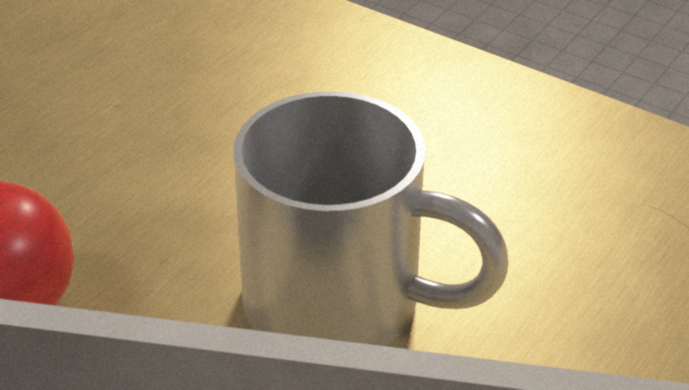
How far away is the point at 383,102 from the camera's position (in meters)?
0.53

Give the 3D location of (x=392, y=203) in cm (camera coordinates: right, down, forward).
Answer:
(1.7, 0.3, 48.6)

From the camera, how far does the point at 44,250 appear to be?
1.678 ft

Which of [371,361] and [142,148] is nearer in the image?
[371,361]

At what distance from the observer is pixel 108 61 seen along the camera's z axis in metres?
0.68

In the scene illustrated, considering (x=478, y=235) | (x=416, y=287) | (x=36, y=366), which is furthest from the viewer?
(x=416, y=287)

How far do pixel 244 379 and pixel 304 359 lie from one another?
0.89 inches

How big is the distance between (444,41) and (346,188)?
0.534 ft

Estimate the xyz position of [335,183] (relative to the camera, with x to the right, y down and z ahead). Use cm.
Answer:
(-0.3, -0.5, 55.7)

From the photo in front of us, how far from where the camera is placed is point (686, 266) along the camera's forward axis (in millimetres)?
568

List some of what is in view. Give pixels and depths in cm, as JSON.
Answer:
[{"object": "mug", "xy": [350, 244], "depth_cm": 48.9}]

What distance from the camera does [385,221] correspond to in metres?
0.49

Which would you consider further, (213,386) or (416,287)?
(416,287)

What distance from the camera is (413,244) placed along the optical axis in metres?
0.52

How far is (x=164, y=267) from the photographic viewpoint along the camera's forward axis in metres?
0.57

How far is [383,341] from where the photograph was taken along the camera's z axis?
0.53 m

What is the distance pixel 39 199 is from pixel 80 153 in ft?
0.33

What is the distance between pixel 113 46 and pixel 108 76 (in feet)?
0.09
